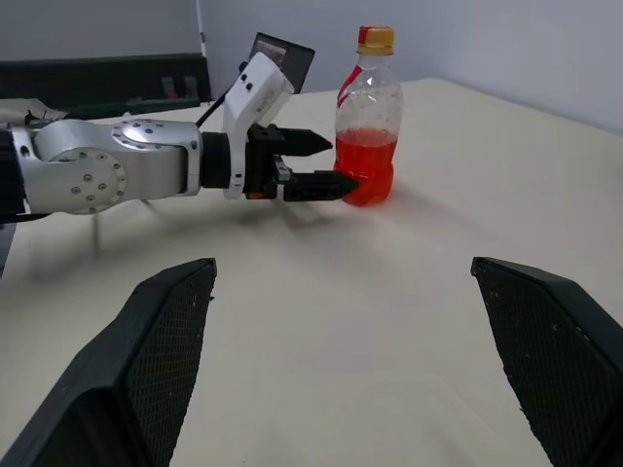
Input: camera-to-pixel column 602, row 124 minus camera-to-pixel column 356, row 200? Tell me briefly.
Output: 19.5 cm behind.
Input: camera-to-pixel column 482, row 236 minus camera-to-pixel column 521, row 345? Tell me briefly.
Output: 25.6 cm behind.
Input: camera-to-pixel column 268, row 202 minus camera-to-pixel column 156, row 281? Tell me briefly.
Output: 30.8 cm behind.
Input: Range to pixel column 35, row 244? Tell me briefly.
Output: Roughly 33.3 cm.
Input: Give an estimate of the distance between pixel column 35, row 244 and pixel column 602, row 124. Tell me briefly.
Output: Around 74.5 cm.
Input: what's the real distance pixel column 482, row 236 to pixel column 521, row 345
Tell me briefly.
Output: Just about 28.0 cm.
